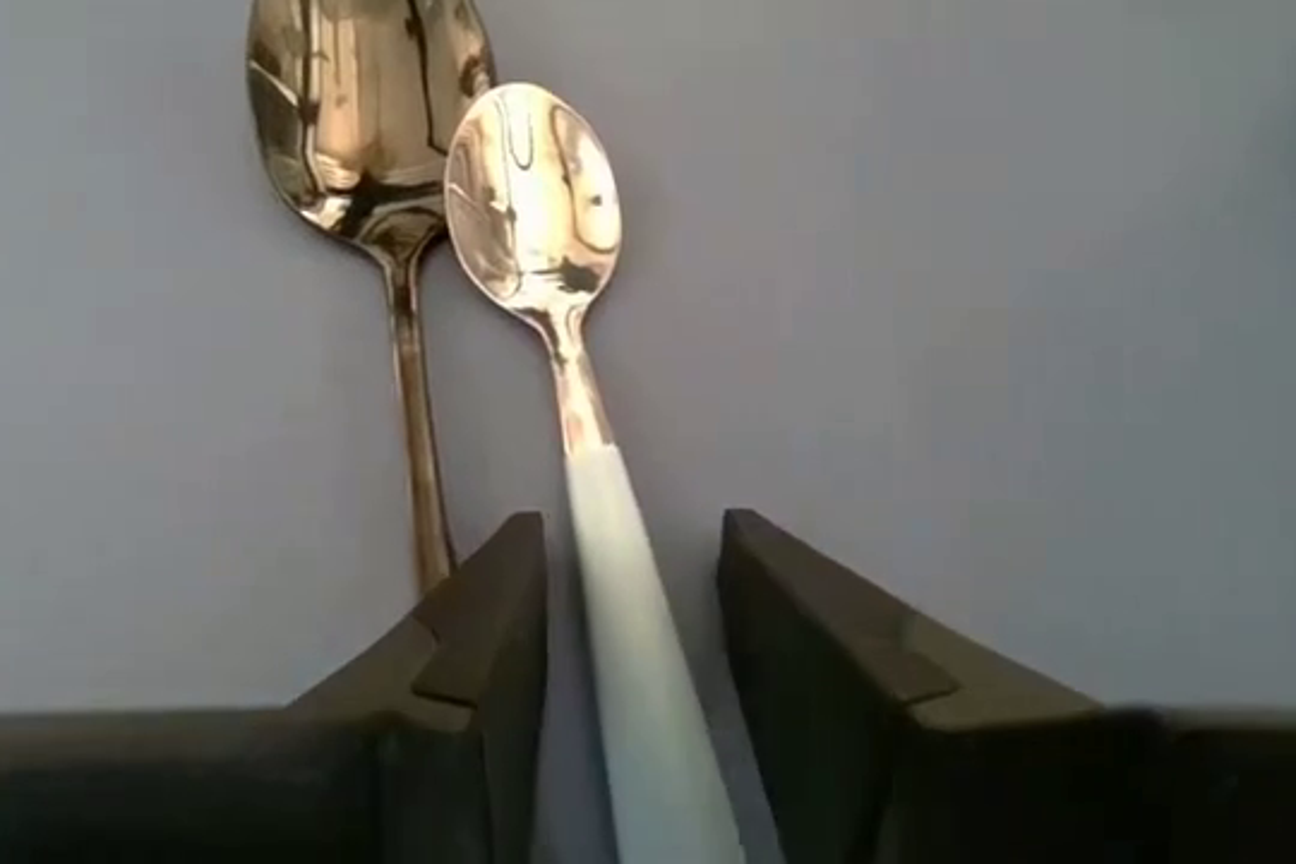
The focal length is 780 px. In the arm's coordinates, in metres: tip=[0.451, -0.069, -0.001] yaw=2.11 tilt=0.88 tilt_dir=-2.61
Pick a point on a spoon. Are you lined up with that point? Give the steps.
Spoon: at (534, 214)
Where the gripper would land if lowered straight down: (618, 561)
Error right in the picture ≈ -0.012 m
Error up in the picture ≈ 0.047 m
Picture right, in the arm's axes = (cos(yaw), sin(yaw)) = (cos(2.11), sin(2.11)) = (-0.513, 0.858)
Picture up, in the arm's axes = (-sin(yaw), cos(yaw)) = (-0.858, -0.513)
Move = error right × picture right + error up × picture up = -0.012 × (-0.513, 0.858) + 0.047 × (-0.858, -0.513) = (-0.034, -0.034) m
Goal = tip + move = (0.451, -0.069) + (-0.034, -0.034) = (0.417, -0.103) m
Distance to move = √((-0.034)² + (-0.034)²) = 0.048 m
Lined up (within 0.02 m)? 0.048 ≥ 0.02, so no
